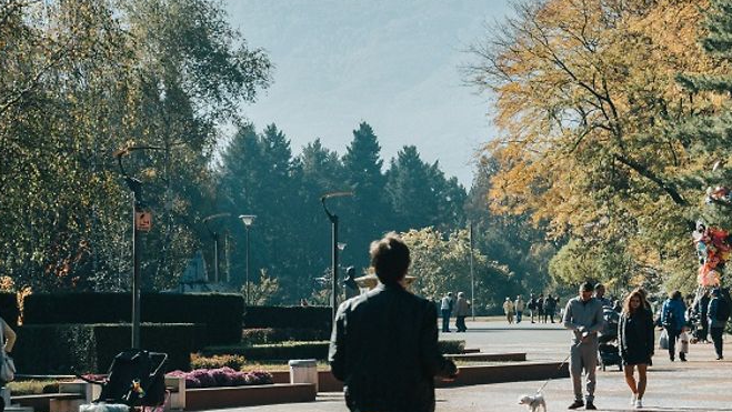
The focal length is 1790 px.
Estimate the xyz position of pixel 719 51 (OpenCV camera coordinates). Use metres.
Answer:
(8.48, -3.70, 42.74)

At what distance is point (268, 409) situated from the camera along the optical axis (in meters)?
26.9

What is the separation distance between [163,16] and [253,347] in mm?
32822

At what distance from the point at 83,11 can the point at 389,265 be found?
1559 centimetres

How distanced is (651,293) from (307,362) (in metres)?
39.9

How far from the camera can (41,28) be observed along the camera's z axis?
25.0 meters

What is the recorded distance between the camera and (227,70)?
71.4 meters

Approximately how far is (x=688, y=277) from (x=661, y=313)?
31.5 feet

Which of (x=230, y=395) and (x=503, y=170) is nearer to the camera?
(x=230, y=395)

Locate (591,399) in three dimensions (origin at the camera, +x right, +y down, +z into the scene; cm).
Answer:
(315, 270, 2510)

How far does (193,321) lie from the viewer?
4452cm

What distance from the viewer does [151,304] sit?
43.4 metres

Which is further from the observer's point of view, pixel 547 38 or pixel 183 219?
pixel 183 219

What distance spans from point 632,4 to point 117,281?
73.7ft

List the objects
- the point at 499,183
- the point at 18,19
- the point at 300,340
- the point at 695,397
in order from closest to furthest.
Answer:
1. the point at 18,19
2. the point at 695,397
3. the point at 300,340
4. the point at 499,183

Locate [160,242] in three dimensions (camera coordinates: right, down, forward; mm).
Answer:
(-8507, 1510, 74475)

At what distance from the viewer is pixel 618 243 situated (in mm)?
63689

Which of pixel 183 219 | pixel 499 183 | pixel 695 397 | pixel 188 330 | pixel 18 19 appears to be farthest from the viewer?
pixel 183 219

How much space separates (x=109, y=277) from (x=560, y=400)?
138ft

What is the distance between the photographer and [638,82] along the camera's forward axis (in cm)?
5363

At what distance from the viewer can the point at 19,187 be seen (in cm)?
2453

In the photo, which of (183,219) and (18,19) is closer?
(18,19)

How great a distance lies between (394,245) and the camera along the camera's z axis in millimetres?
8804
